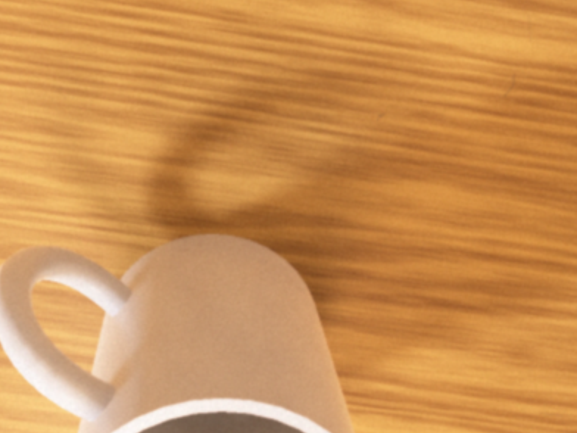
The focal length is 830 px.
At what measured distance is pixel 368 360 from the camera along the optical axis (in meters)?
0.289

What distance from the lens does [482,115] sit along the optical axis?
10.39 inches

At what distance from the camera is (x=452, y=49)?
0.256 meters

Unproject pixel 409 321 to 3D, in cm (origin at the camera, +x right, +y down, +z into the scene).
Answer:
(4.1, 3.6, 28.5)

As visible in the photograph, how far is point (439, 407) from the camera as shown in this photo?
29.8cm

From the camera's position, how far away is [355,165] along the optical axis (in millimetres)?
265

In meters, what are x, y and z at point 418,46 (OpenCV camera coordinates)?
(0.039, -0.051, 0.254)

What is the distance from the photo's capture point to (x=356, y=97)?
0.258m

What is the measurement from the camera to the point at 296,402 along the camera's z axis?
182 millimetres

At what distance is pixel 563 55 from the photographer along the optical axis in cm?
26.0

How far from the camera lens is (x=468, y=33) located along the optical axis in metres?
0.255

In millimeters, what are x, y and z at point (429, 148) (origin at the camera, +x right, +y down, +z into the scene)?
(44, -21, 265)
